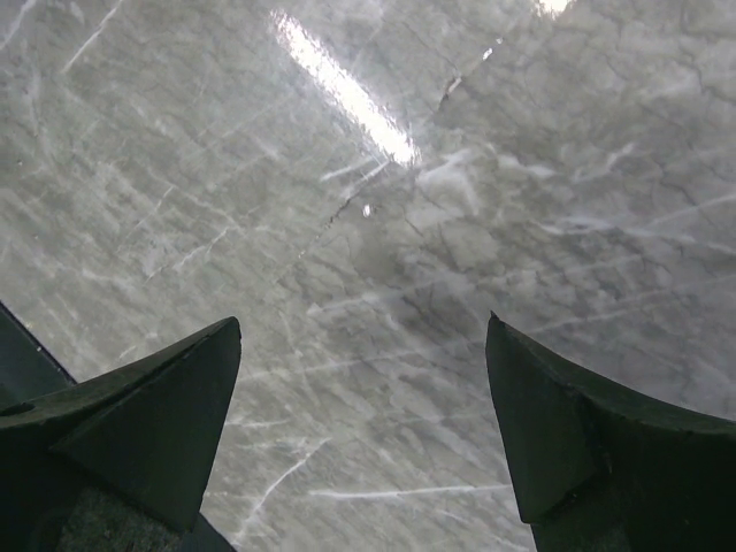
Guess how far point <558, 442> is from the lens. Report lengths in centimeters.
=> 8.9 cm
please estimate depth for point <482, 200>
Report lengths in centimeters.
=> 16.3 cm
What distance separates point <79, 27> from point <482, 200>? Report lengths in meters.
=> 0.195 m
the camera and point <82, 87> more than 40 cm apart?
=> No
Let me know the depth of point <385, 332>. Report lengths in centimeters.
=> 20.0 cm
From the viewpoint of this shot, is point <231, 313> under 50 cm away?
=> Yes
